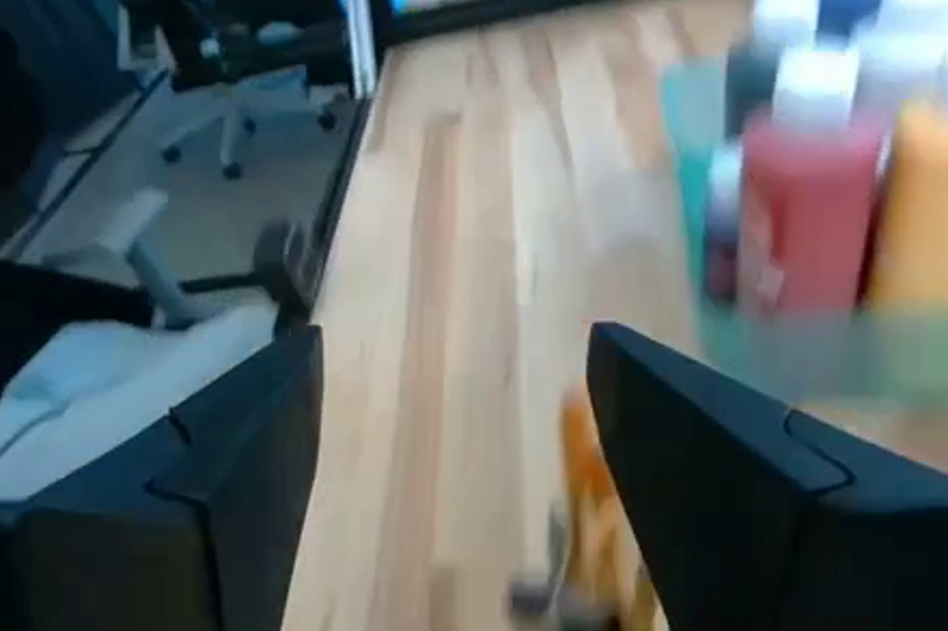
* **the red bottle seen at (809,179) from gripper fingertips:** 0.22 meters
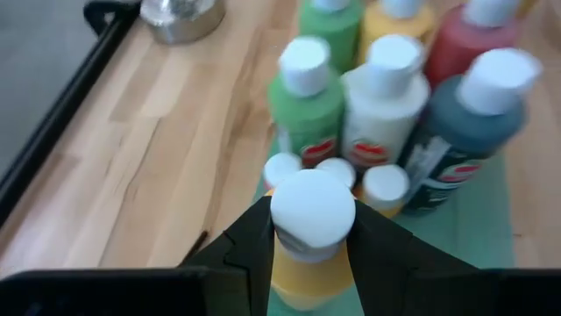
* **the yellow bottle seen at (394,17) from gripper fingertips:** 0.16 meters
